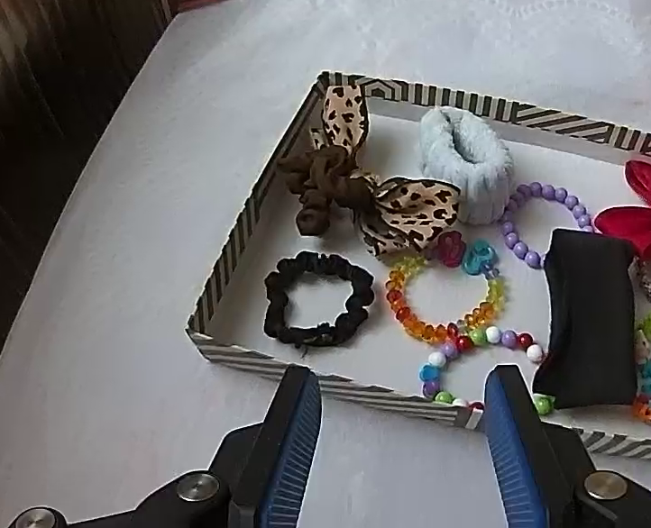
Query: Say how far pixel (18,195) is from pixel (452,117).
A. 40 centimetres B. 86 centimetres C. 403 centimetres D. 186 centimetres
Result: A
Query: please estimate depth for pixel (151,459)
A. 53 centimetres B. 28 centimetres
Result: B
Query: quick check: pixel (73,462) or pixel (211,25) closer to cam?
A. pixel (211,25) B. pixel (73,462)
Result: B
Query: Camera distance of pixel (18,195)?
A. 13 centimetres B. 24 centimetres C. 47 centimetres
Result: C
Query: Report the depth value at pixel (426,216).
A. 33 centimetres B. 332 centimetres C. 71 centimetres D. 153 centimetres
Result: A
